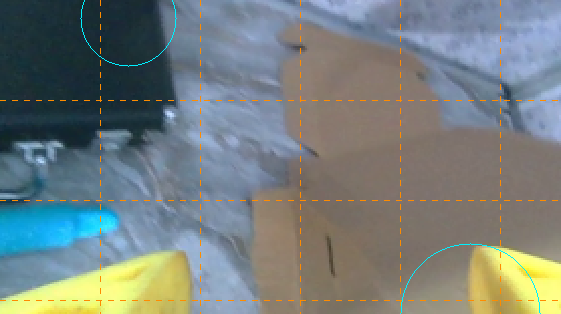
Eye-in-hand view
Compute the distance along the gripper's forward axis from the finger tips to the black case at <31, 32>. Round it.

About 28 centimetres.

